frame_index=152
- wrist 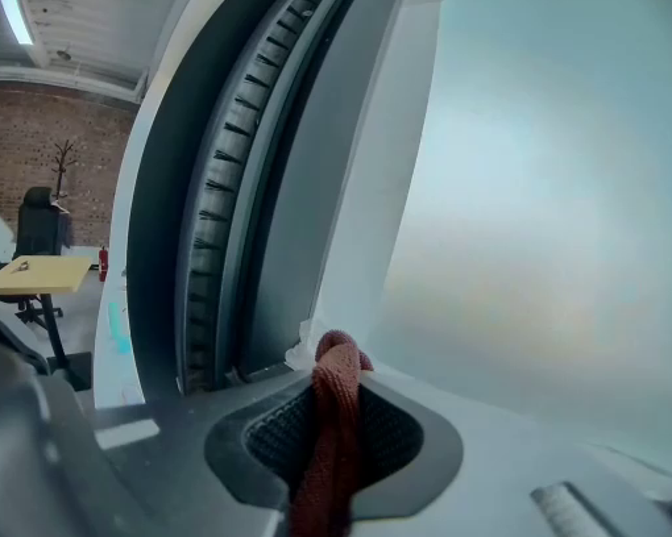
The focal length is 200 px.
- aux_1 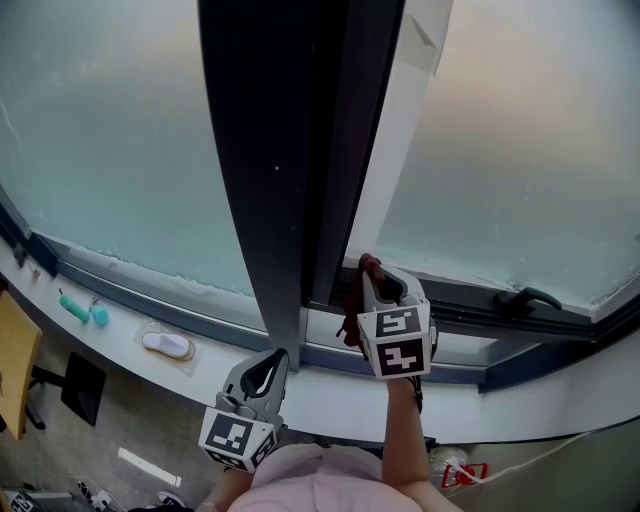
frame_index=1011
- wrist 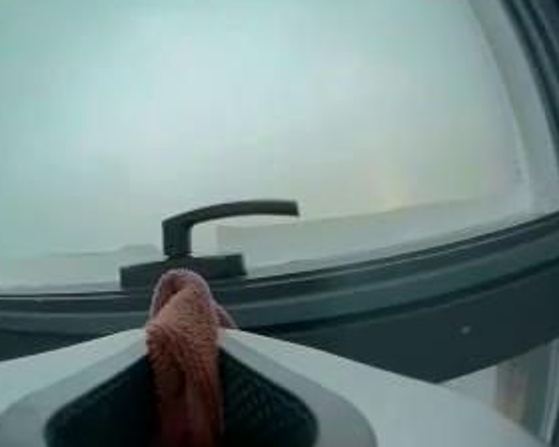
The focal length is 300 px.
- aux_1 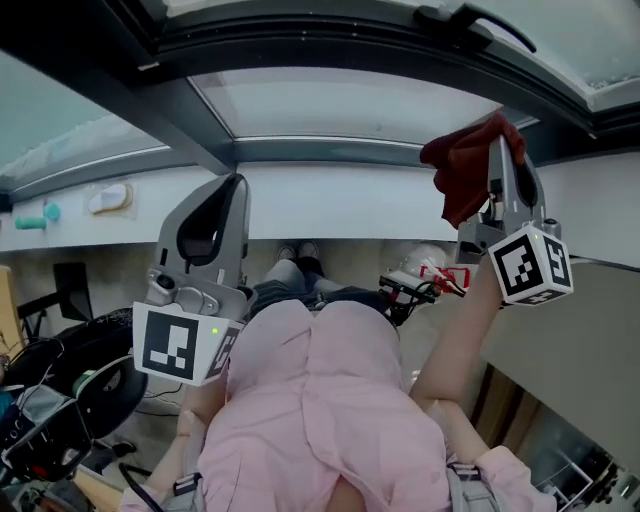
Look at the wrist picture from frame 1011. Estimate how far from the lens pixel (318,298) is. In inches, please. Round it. 9 inches
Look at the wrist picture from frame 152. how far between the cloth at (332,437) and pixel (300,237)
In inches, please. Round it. 4 inches
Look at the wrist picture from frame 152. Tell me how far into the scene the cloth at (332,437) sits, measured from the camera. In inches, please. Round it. 3 inches
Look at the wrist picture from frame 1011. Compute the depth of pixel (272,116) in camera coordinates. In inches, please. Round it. 12 inches
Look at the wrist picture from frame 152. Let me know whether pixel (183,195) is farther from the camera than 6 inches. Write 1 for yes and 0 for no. 0
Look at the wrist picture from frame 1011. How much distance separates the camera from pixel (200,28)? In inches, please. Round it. 12 inches
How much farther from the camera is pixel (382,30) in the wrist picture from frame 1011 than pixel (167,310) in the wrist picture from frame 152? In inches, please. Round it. 8 inches
